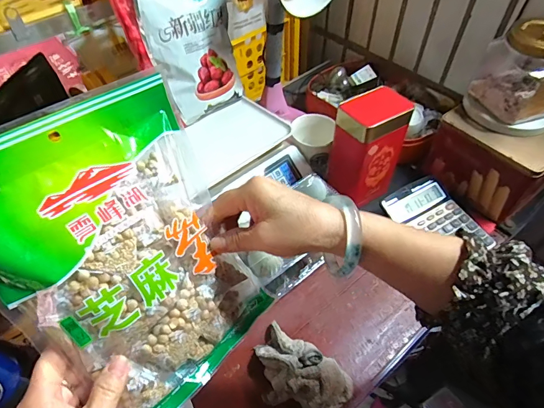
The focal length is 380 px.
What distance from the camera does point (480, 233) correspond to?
58.0 cm

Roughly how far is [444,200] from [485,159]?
8.6cm

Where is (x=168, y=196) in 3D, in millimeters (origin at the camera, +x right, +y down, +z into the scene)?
(-83, -5, 299)

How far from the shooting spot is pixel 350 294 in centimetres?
55.3

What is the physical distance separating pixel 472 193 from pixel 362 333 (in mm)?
298

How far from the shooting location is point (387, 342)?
51.0 cm

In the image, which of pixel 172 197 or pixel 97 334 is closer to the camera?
pixel 97 334

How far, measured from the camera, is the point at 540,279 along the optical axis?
0.950ft

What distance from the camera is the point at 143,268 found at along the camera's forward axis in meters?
0.274

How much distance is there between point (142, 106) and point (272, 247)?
0.148 meters

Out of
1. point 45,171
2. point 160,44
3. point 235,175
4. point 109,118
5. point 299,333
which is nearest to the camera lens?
point 45,171

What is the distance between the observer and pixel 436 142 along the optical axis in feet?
2.083

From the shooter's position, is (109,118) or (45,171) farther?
(109,118)

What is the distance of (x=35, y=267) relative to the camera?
0.238m

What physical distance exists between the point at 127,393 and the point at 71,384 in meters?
0.041

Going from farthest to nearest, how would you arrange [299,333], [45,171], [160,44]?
[160,44] → [299,333] → [45,171]

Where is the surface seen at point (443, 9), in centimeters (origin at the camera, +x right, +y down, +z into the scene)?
(29.5, -33.0, 68.3)

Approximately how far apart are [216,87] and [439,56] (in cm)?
43.0

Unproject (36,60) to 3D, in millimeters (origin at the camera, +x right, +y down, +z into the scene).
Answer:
(-440, -265, 724)

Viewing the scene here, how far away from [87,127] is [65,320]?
135mm

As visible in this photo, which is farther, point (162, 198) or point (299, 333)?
point (299, 333)

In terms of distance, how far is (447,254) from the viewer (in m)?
0.301

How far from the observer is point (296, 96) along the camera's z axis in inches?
33.77
